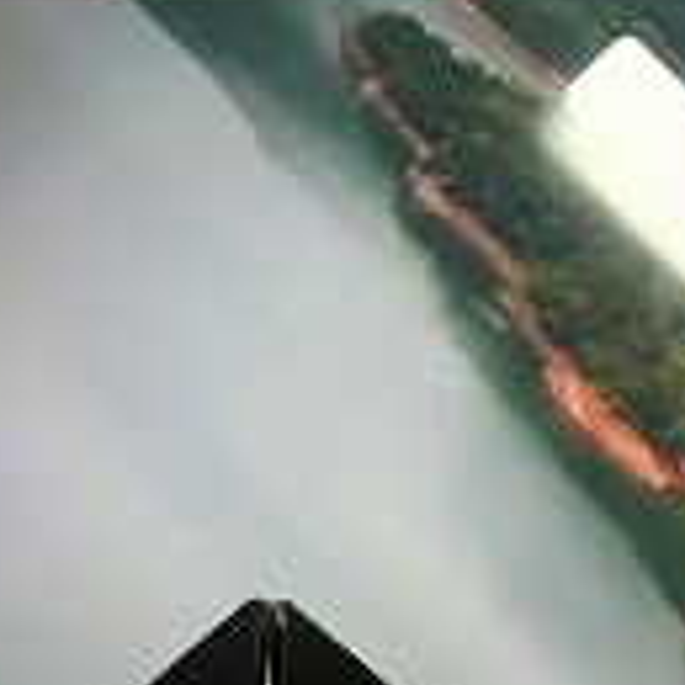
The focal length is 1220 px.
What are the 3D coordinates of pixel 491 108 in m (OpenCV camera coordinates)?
(0.045, -0.070, 0.385)

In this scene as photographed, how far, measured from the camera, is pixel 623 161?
38.1 centimetres

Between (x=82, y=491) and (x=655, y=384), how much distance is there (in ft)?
0.579

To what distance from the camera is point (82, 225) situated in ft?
1.255

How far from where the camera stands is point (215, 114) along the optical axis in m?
0.387

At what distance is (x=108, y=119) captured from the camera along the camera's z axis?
38.8cm

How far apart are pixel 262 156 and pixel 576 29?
0.332 feet

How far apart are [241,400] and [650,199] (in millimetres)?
136

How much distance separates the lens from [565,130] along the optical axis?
1.256ft

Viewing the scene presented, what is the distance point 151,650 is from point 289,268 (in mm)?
125

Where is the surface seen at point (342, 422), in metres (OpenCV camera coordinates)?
(0.000, 0.024, 0.373)

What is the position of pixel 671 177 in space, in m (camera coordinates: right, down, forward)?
(0.098, -0.048, 0.380)

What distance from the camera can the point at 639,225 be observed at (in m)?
0.378

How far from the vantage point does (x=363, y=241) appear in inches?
14.99

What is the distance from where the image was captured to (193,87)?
15.31 inches

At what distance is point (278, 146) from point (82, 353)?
88 mm

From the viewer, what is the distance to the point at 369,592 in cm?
36.5

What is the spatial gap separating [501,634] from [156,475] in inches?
4.55
